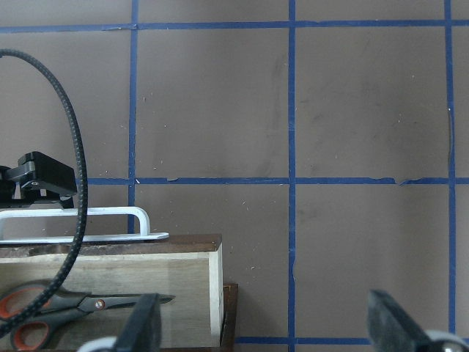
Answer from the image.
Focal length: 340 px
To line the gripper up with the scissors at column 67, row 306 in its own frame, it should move 20.0 centimetres to the left and 10.7 centimetres down.
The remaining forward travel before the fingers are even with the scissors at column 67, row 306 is 20.2 centimetres.
